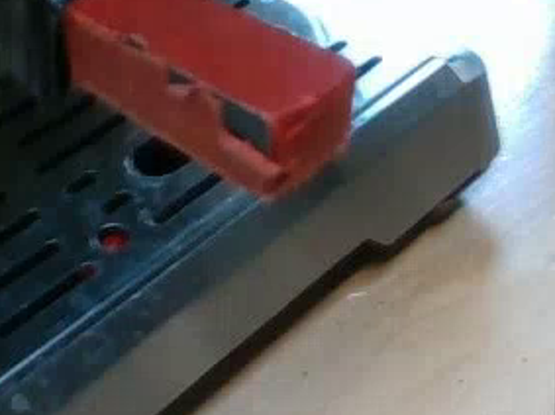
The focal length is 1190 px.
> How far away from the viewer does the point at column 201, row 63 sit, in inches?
7.0in
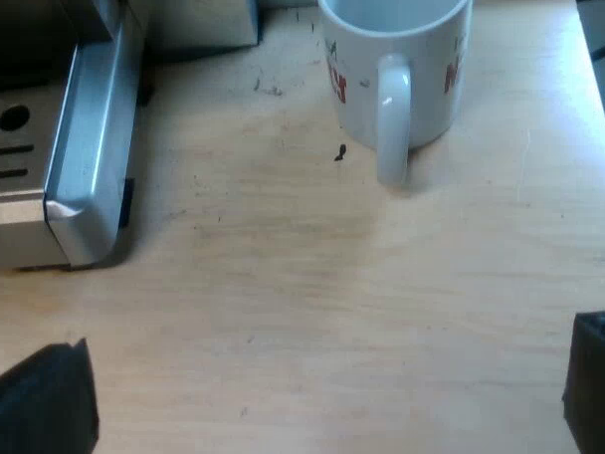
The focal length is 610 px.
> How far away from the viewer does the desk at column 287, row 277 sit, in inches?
14.0in
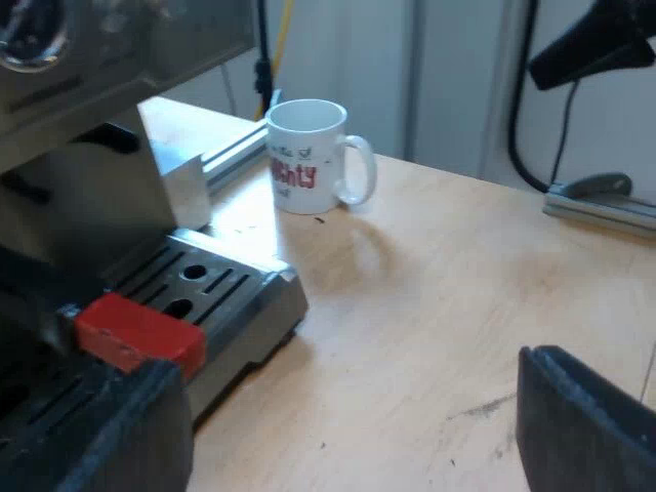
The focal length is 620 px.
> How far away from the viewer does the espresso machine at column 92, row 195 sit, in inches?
17.1in
